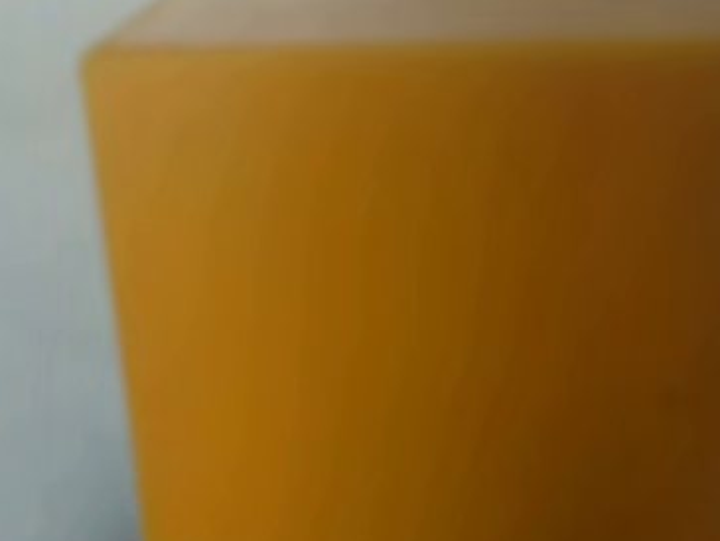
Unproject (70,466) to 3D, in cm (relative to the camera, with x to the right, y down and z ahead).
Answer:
(-3.3, 2.2, 13.6)

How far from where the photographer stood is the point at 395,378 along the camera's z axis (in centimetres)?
8.9

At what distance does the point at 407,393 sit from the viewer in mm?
89

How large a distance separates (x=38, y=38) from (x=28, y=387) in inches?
1.49

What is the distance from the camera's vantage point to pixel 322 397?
8.9 cm

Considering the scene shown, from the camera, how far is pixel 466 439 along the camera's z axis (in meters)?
0.090

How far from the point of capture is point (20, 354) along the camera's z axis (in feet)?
0.433

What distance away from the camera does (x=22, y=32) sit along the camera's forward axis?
0.404ft

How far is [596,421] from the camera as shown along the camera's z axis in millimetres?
89

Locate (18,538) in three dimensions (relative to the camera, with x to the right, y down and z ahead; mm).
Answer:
(-39, 31, 139)

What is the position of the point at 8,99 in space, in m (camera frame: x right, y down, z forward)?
(-0.036, -0.017, 0.125)

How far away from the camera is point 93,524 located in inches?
5.44

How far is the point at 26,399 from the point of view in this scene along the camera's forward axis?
5.26 inches
